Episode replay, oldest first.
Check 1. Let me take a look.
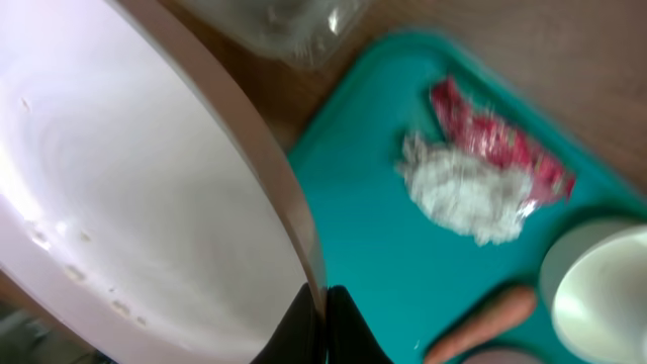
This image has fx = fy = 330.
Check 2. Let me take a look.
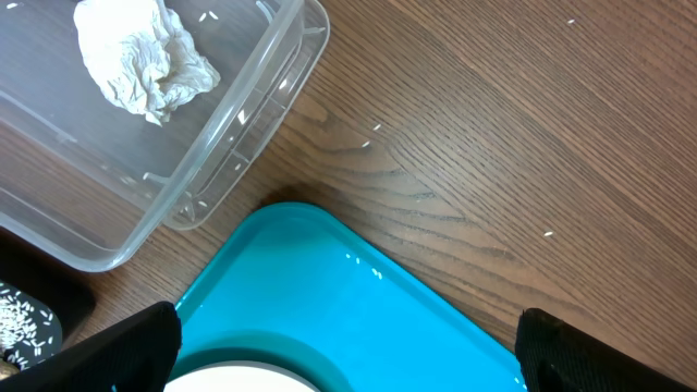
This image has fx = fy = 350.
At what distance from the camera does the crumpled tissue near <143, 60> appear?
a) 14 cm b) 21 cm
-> b
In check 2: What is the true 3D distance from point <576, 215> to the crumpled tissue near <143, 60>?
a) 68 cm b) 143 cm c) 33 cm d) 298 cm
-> c
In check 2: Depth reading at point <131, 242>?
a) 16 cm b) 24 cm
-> a
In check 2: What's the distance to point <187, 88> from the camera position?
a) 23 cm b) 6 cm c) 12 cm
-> a
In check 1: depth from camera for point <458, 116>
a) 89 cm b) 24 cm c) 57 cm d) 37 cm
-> b
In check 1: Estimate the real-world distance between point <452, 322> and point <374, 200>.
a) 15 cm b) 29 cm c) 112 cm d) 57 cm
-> a
